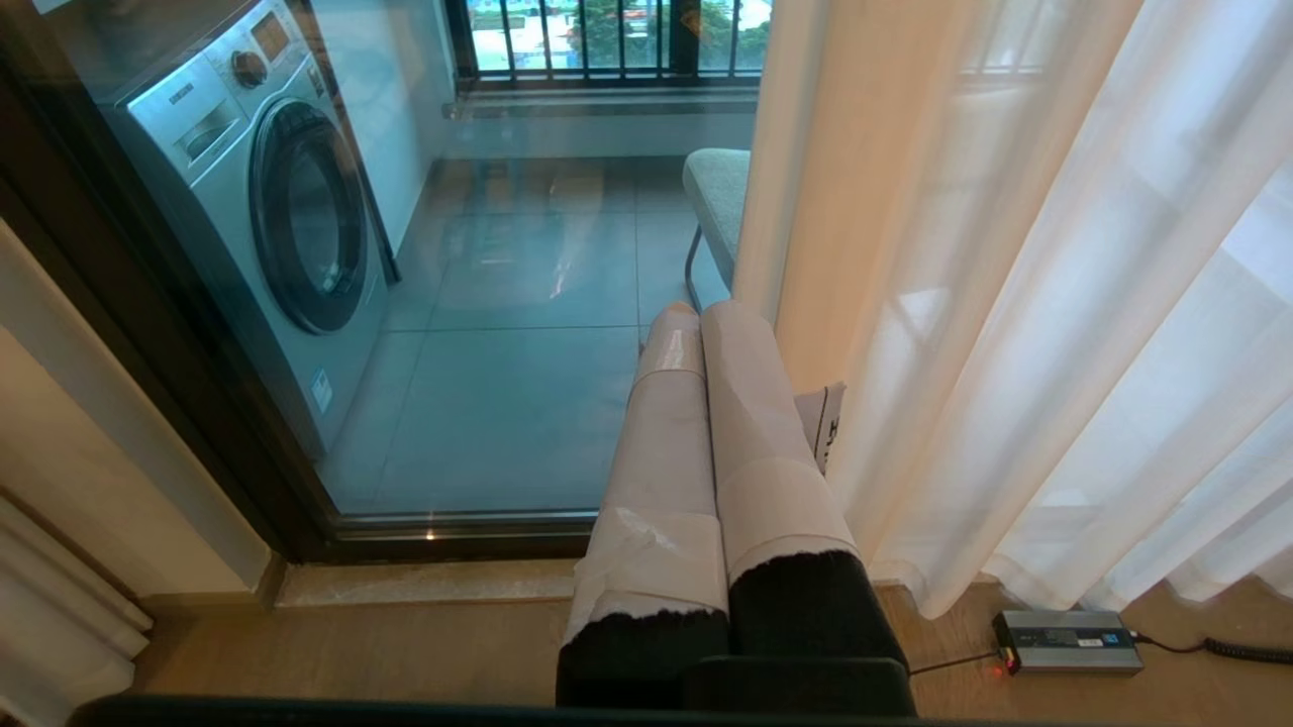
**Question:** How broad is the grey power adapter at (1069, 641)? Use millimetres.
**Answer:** ~106 millimetres

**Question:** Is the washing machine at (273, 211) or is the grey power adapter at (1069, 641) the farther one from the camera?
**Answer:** the grey power adapter

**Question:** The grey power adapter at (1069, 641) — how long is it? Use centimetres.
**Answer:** ~24.1 centimetres

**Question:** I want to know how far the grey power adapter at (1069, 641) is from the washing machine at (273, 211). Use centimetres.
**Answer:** ~145.7 centimetres

